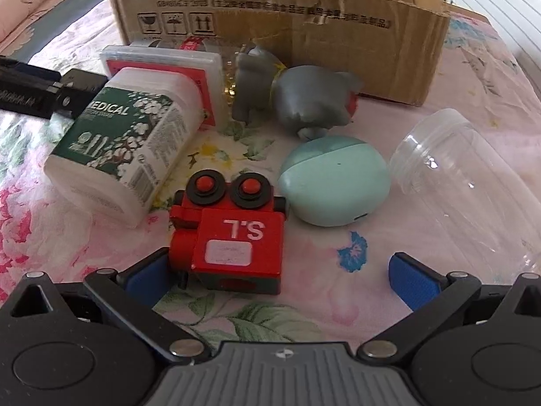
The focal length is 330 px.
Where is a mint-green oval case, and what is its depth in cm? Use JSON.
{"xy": [335, 186], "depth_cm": 15.6}
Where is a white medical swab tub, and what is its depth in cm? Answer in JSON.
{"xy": [129, 140], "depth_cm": 14.5}
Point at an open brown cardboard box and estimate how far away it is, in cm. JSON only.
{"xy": [295, 22], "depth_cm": 19.2}
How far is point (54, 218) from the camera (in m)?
0.16
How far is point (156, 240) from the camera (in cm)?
15.7
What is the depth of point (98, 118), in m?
0.15
